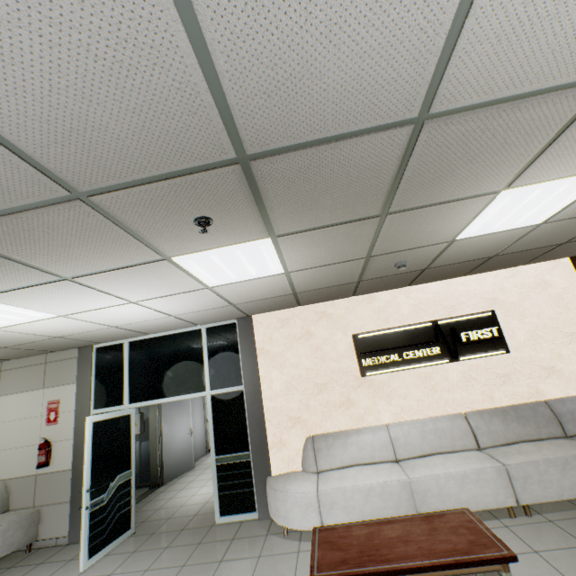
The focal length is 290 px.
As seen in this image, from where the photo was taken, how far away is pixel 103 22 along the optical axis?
96 cm

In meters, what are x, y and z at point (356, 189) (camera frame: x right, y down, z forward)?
(0.50, -0.72, 2.10)

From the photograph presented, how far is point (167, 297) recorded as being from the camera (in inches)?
147

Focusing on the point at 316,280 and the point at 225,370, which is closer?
the point at 316,280

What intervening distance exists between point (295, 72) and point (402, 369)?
4741 millimetres

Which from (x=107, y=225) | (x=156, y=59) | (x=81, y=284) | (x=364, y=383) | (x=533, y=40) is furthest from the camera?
(x=364, y=383)

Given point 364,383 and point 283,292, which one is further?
point 364,383

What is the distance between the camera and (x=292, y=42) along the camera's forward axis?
110 centimetres

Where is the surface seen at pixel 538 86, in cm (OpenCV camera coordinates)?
(129, -104, 148)

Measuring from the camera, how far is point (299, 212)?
228cm

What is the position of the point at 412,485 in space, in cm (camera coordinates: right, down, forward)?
(161, 254, 371)

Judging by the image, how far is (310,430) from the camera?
4859mm

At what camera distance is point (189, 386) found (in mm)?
5375

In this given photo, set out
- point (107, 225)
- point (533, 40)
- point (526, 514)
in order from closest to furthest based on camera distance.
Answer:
point (533, 40) < point (107, 225) < point (526, 514)

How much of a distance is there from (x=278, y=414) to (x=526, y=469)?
344cm

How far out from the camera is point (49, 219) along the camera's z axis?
1.87m

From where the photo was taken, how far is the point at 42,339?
4.76m

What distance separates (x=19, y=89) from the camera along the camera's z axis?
1.11 meters

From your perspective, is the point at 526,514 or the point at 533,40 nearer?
the point at 533,40

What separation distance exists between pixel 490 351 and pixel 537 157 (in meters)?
3.73

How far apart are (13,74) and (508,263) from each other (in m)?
6.02

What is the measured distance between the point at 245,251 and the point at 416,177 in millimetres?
1581

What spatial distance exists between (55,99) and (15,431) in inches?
277
